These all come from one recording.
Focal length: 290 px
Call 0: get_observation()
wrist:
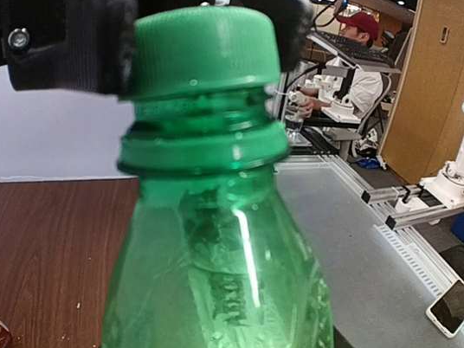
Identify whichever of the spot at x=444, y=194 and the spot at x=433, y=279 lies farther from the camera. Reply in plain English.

The spot at x=444, y=194.

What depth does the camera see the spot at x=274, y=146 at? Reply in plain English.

I'd estimate 59 millimeters.

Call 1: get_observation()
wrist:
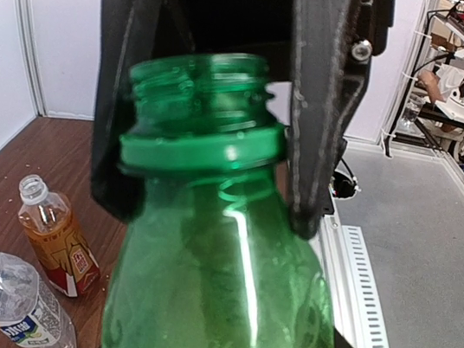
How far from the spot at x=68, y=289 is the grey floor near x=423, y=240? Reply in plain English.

It's about 613 millimeters.

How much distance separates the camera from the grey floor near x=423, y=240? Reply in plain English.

Roughly 481 millimeters.

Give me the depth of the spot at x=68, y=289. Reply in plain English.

It's about 321 millimeters away.

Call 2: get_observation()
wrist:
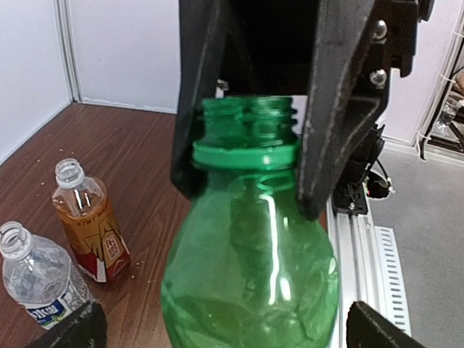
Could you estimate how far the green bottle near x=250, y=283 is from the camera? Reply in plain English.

Approximately 70 millimeters.

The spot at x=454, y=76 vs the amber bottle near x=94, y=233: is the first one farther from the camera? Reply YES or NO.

YES

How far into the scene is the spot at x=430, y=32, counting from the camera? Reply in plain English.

Maybe 514 millimeters.

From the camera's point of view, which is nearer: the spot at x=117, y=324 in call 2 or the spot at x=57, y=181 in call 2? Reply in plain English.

The spot at x=57, y=181 in call 2 is closest.

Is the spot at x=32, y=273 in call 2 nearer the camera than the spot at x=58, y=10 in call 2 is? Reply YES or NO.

YES

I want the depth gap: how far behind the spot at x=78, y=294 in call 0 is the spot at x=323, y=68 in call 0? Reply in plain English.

Just about 343 millimeters.

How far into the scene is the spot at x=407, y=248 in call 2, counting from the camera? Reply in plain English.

Its depth is about 438 millimeters.

